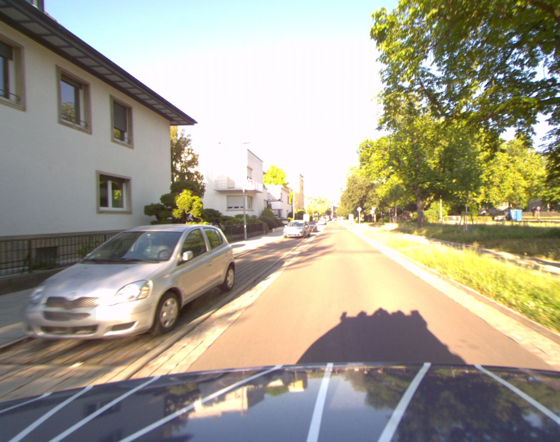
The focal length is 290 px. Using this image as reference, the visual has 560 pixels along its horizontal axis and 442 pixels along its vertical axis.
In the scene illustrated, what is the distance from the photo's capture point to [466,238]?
13897mm

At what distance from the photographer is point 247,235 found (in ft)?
73.2

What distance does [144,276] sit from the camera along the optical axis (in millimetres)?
4453

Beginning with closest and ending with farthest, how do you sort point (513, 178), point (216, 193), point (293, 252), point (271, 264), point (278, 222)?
point (271, 264), point (293, 252), point (216, 193), point (278, 222), point (513, 178)

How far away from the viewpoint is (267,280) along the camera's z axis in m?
8.37

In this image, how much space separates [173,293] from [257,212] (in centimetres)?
3266

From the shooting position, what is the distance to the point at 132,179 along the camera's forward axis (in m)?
15.3

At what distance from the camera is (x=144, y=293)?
4.11 meters

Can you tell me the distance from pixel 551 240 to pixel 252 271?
13.5 metres

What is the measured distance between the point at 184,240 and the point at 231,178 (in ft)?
96.6

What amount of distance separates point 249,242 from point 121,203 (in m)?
7.88

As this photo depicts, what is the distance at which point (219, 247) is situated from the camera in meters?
6.40

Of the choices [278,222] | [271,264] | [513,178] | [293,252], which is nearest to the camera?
[271,264]

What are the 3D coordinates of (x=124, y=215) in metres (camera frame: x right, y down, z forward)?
(-6.93, -0.26, 14.68)

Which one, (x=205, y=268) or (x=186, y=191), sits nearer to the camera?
(x=205, y=268)

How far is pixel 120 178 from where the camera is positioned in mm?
14458

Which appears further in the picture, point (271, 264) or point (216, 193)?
point (216, 193)

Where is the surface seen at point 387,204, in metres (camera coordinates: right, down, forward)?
(23.08, -3.57, 58.43)

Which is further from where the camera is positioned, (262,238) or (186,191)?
(262,238)

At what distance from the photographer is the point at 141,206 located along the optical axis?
15.9m

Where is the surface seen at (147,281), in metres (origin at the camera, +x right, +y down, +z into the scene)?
(-1.76, 0.83, 4.34)

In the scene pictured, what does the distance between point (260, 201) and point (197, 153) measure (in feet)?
30.8

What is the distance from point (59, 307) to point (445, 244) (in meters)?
15.8
